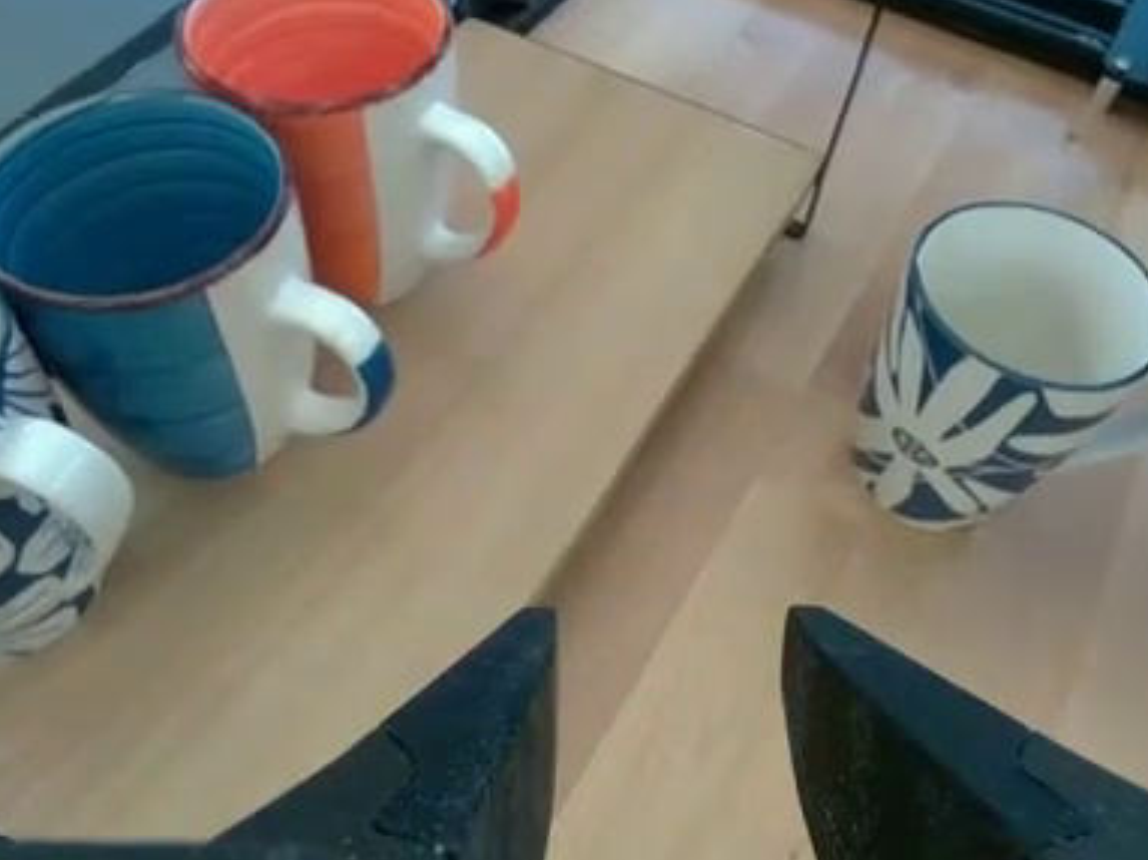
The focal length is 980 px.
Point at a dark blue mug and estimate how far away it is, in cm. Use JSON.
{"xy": [130, 221], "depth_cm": 30.6}
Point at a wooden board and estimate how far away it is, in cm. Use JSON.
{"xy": [311, 581], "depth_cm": 31.7}
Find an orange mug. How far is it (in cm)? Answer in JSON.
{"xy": [317, 28], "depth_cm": 33.2}
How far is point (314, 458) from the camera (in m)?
0.343
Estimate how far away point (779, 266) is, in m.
0.473
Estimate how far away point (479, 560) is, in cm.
32.7
